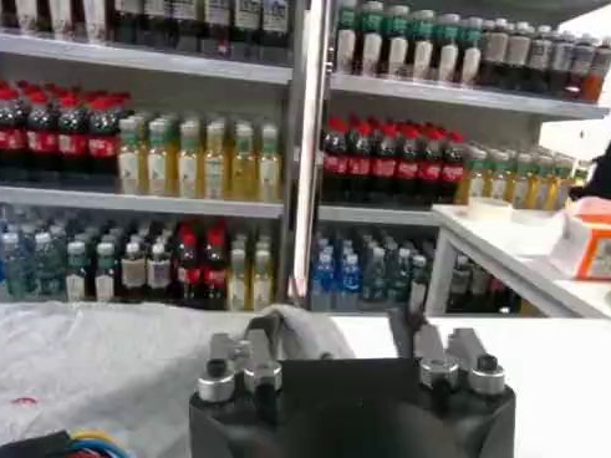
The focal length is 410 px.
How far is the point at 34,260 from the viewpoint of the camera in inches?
44.96

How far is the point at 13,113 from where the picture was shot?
1053 millimetres

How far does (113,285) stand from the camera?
1.186 m

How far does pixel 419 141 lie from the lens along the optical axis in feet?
3.934

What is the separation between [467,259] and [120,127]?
1.065 m

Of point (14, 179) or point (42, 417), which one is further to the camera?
point (14, 179)

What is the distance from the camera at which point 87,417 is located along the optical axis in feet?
0.908

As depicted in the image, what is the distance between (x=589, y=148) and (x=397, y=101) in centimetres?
72.3

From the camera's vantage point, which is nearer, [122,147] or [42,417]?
[42,417]

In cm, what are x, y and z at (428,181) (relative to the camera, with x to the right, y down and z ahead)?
(36.8, -14.2, 121.2)

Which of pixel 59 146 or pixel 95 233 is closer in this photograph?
pixel 59 146

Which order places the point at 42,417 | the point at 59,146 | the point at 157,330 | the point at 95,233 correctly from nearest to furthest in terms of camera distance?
the point at 42,417
the point at 157,330
the point at 59,146
the point at 95,233

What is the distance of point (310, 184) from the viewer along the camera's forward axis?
1.042m

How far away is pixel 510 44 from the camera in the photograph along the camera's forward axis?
1.159 metres

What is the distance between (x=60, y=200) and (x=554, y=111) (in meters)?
1.406

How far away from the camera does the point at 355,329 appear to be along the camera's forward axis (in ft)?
1.356

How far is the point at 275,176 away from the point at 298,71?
0.929 feet

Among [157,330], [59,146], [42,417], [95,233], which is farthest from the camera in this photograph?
[95,233]

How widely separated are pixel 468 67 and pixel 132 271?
1.108 meters

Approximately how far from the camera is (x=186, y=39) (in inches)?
42.69

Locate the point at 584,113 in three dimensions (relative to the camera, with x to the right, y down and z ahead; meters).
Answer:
(0.872, -0.360, 1.236)

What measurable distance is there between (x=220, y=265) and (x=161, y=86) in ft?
2.073

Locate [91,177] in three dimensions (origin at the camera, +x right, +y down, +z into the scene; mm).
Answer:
(-570, -137, 1130)
